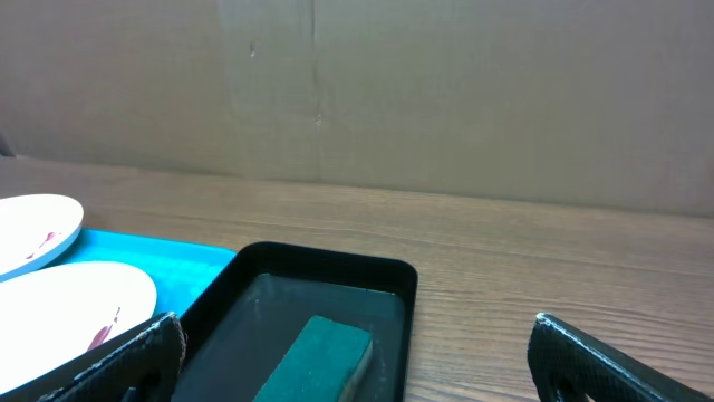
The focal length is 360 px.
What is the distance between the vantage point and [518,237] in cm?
49.4

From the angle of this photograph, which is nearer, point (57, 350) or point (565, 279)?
point (57, 350)

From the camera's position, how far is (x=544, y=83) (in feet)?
1.654

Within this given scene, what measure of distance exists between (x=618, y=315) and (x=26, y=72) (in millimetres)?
1010

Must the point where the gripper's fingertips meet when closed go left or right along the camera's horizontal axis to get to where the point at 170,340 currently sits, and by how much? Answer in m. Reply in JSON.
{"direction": "left", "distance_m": 0.046}

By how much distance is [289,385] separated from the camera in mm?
250

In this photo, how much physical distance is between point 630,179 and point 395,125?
0.365 m

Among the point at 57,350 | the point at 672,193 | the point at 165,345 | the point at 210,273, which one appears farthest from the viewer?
the point at 672,193

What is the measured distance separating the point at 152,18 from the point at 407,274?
565 millimetres

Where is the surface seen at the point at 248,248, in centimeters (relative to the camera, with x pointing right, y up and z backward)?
(-11.2, -5.2, -38.5)

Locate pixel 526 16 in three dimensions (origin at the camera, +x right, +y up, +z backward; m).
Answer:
(0.226, 0.241, -0.471)

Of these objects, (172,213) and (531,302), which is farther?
(172,213)

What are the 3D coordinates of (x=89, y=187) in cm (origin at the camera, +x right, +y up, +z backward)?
(-46.5, 2.2, -63.1)

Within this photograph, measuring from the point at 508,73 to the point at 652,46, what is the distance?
6.81 inches

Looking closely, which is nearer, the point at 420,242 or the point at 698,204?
the point at 420,242

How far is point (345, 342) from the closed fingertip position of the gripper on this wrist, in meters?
0.207

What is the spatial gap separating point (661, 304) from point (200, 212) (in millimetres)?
589

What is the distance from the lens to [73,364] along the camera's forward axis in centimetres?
6.6

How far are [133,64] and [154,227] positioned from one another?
311 mm

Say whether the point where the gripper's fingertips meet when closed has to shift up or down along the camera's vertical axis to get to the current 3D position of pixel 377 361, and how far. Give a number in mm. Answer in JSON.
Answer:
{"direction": "down", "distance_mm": 102}

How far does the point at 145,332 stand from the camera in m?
0.080

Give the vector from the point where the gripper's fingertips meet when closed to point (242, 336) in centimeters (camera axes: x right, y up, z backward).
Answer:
(-10.1, -8.9, -23.2)

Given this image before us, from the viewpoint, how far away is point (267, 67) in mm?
572

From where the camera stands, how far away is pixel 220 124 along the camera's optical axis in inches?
25.10

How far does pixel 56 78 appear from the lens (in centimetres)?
67.3

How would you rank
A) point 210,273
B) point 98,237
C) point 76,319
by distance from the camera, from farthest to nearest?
point 98,237 > point 210,273 > point 76,319

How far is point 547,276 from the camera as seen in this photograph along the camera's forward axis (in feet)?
1.372
